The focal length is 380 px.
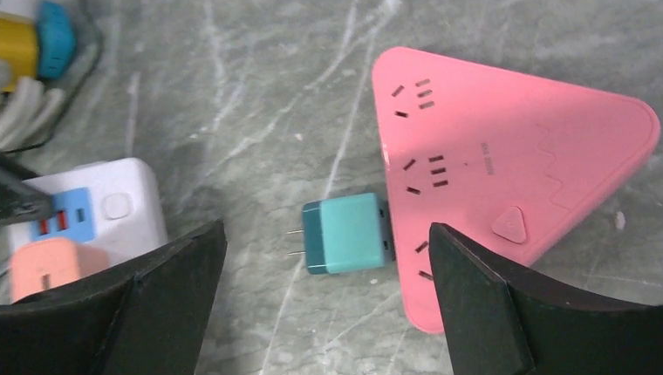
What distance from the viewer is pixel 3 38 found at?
0.341 metres

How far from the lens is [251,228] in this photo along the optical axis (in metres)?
0.261

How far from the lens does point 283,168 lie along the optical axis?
0.260m

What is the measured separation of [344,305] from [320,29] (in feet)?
0.620

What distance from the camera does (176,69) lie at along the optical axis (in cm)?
31.9

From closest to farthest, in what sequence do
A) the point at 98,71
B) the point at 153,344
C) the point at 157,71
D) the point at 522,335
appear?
the point at 522,335
the point at 153,344
the point at 157,71
the point at 98,71

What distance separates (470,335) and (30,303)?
101 millimetres

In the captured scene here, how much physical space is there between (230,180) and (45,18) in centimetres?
25.9

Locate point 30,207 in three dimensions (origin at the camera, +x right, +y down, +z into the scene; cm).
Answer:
(-17.4, 1.2, 22.2)

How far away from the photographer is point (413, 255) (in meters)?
0.185

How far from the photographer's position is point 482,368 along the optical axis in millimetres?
93

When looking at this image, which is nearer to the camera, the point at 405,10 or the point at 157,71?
the point at 405,10

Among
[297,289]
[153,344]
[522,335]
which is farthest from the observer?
[297,289]

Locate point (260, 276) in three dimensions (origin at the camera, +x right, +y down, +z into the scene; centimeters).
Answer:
(-4.7, 5.9, 25.1)

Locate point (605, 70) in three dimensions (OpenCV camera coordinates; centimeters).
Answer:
(14.5, -6.2, 19.3)

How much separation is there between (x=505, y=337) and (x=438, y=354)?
136mm

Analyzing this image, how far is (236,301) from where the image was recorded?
0.255 metres

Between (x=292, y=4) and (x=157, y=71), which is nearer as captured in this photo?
(x=292, y=4)

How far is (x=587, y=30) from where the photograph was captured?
20.0 centimetres

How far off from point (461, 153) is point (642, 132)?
69 millimetres

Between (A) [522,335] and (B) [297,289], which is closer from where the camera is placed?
(A) [522,335]

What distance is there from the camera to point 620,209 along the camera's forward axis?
18.0 cm

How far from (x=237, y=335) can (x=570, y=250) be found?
203 mm
